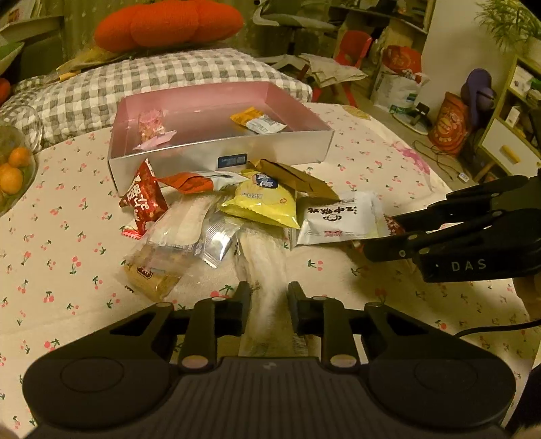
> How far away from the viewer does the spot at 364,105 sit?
Its depth is about 145.6 cm.
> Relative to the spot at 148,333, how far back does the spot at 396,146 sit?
Roughly 32.5 cm.
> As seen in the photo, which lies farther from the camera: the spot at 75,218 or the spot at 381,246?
I think the spot at 75,218.
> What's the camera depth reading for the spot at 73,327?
It's about 14.1 cm away.
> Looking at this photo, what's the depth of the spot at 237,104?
Roughly 39.8 cm from the viewpoint.
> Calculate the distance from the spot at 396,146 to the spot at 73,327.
Best guess: 51.2 cm.
